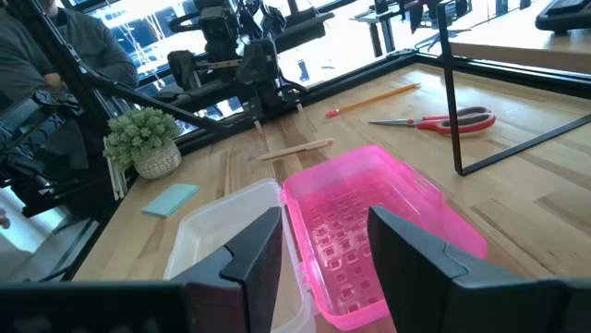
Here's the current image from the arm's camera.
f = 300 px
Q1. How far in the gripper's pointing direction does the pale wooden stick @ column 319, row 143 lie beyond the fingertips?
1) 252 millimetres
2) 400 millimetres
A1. 2

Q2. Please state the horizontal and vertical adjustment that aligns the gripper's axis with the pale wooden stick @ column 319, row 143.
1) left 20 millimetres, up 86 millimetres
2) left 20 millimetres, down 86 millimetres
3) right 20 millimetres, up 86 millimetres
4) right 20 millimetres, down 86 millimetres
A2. 4

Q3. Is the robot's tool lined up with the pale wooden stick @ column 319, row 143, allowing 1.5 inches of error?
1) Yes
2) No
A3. 2

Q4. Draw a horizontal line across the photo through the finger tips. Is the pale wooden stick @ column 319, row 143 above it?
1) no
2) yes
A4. 2

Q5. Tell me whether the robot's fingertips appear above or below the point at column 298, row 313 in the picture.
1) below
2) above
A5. 2

